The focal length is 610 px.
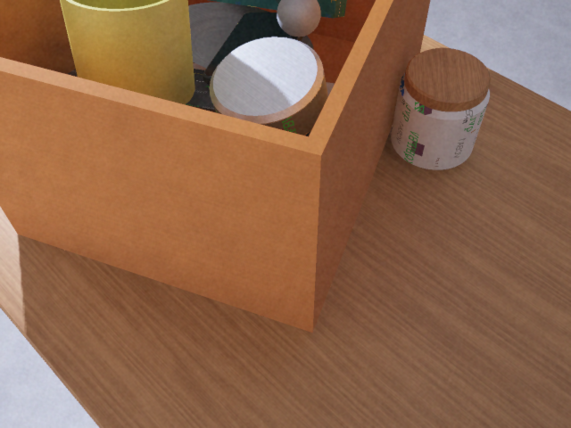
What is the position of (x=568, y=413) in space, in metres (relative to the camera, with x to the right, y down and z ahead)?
(0.220, 0.155, 0.473)

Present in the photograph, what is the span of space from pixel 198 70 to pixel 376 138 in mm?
175

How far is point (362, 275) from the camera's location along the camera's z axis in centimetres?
55.2

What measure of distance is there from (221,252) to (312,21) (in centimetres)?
22.5

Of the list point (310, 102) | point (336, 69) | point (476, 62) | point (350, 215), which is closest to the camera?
point (310, 102)

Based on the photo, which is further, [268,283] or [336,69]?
[336,69]

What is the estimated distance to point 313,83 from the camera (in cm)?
42.7

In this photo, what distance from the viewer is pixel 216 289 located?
0.521 m

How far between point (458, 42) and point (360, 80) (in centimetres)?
202.0

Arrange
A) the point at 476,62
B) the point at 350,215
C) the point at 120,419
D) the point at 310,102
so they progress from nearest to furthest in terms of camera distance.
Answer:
the point at 310,102 < the point at 120,419 < the point at 350,215 < the point at 476,62

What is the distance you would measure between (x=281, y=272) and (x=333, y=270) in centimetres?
8.6

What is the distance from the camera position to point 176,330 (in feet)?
1.708

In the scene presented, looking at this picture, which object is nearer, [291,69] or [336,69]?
[291,69]

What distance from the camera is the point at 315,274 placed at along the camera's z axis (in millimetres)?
443

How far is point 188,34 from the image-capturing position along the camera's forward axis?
0.464 metres

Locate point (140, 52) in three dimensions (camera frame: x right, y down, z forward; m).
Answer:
(-0.103, -0.115, 0.432)

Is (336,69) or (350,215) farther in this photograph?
(336,69)

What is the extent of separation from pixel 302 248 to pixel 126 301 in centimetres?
19.9

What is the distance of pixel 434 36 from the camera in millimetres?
2276

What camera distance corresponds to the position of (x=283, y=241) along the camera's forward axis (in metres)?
0.425

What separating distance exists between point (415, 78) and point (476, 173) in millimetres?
125

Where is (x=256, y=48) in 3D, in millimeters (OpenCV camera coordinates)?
(-22, -124, 456)

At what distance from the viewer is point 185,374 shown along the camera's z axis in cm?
49.6
